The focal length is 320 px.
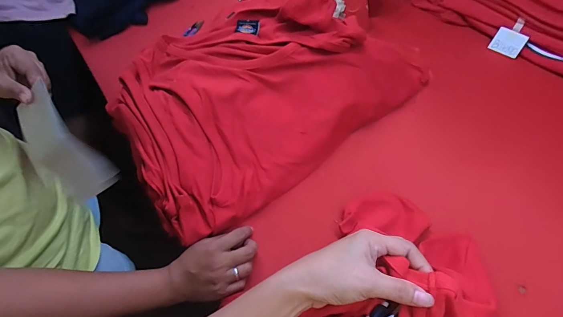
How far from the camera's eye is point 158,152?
1.553ft

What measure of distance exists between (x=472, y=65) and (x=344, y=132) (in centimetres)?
31.7

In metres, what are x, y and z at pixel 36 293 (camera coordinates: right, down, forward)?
(-0.257, 0.142, 0.335)

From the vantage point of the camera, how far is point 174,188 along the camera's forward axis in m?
0.45

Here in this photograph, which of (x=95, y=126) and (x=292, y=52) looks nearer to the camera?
(x=292, y=52)

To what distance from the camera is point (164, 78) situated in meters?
0.54

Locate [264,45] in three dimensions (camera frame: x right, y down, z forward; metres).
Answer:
(-0.028, -0.187, 0.527)

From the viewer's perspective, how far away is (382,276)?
279mm

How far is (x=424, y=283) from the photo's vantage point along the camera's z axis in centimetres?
28.4

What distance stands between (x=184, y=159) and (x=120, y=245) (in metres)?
1.01

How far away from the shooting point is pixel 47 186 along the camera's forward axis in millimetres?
496

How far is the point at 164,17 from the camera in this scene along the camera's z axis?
0.84 metres

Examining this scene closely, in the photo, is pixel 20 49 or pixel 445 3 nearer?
pixel 20 49

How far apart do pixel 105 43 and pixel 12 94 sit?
17.21 inches

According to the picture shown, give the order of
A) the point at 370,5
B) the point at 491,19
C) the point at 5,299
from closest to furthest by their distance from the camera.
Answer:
the point at 5,299 → the point at 491,19 → the point at 370,5

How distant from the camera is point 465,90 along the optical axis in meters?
0.60

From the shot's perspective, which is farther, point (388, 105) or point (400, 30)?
point (400, 30)

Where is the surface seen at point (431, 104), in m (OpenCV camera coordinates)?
(0.275, -0.100, 0.586)

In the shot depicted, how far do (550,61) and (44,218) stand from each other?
2.964ft

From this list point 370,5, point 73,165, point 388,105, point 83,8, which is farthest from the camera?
point 83,8

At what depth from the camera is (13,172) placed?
17.55 inches

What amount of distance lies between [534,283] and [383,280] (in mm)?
274

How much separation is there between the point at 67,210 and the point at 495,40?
2.827 ft
